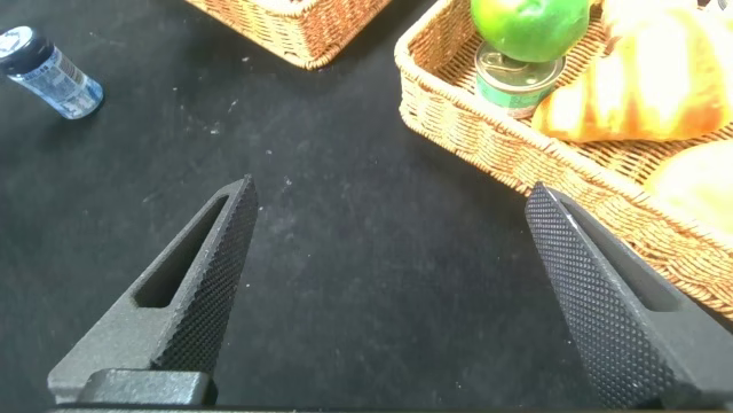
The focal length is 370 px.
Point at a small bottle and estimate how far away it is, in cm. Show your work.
Pixel: (52, 75)
Edges: (33, 93), (61, 53)
Size in the image = sqrt((61 - 33)^2 + (93 - 53)^2) = 49 px
Actual size: about 4.8 cm
Distance = focal length * actual size / size in the image = 370 * 4.8 / 49 = 36.2 cm
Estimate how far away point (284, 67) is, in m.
0.372
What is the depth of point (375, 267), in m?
0.277
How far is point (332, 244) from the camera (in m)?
0.289
